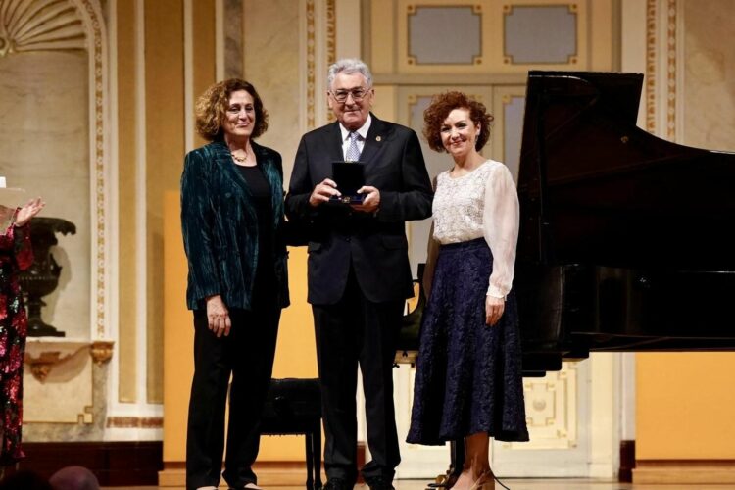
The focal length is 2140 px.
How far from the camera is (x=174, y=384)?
517 inches

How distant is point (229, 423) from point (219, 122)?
1.05 m

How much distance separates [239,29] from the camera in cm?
1374

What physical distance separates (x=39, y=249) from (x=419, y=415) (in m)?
6.24

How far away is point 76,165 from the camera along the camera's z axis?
13.8 meters

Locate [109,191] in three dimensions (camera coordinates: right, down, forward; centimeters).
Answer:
(-165, -34, 1364)

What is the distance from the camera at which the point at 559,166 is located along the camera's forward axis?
28.4 ft

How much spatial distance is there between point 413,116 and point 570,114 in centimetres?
554

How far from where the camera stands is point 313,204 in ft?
23.8

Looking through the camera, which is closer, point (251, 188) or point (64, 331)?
point (251, 188)

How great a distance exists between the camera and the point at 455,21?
14.0m

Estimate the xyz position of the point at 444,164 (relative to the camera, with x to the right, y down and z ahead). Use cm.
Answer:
(50, -53, 1404)

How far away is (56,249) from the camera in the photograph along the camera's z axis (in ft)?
44.8

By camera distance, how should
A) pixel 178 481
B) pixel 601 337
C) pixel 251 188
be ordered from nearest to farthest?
1. pixel 251 188
2. pixel 601 337
3. pixel 178 481

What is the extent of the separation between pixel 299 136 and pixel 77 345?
6.34 ft

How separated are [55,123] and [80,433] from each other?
79.3 inches

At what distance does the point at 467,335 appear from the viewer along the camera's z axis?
25.0 feet

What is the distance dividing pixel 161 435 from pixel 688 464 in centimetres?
331

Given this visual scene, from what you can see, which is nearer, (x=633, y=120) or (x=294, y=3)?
(x=633, y=120)

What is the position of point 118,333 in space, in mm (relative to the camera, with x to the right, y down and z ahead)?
(-1583, 563, 13577)

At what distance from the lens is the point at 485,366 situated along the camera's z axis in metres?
7.53

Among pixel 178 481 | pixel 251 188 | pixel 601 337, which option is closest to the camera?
pixel 251 188

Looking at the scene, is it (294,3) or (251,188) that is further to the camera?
(294,3)
